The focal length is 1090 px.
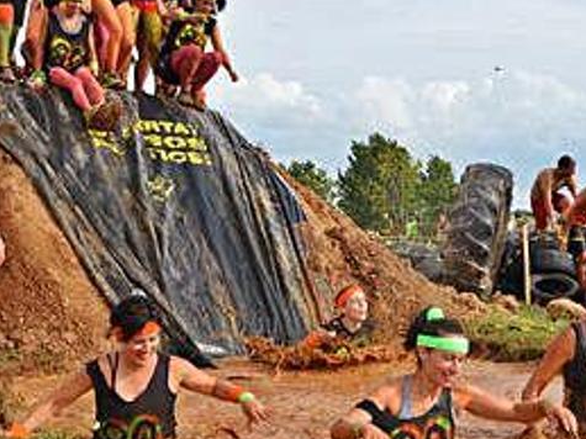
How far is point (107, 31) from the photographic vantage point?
11.4 m

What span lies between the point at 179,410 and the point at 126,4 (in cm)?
545

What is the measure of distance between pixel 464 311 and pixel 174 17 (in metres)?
4.55

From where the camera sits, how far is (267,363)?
960 cm

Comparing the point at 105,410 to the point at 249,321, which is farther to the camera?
the point at 249,321

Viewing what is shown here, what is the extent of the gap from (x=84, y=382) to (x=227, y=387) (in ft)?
2.54

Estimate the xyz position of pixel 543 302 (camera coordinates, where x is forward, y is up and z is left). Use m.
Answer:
(14.93, -1.16, -3.48)

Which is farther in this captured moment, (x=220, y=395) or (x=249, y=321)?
(x=249, y=321)

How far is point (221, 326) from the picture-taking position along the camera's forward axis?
33.3 ft

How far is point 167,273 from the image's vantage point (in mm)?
10104

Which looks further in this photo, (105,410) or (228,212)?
(228,212)

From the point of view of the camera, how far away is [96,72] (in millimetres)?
11359

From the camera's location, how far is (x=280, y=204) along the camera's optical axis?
1152 centimetres

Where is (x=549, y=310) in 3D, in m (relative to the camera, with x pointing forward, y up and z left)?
(12.95, -1.09, -3.09)

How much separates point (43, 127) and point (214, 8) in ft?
9.20

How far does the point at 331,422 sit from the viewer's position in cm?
734

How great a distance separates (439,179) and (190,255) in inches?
2453

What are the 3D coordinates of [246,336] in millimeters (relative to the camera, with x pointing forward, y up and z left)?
(10219, -1097, 440)

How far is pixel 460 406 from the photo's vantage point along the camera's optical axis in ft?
18.5

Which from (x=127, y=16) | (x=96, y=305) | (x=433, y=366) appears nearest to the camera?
(x=433, y=366)

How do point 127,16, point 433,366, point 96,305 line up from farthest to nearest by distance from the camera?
point 127,16
point 96,305
point 433,366

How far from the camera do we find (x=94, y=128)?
1060 centimetres

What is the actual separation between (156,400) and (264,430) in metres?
1.20
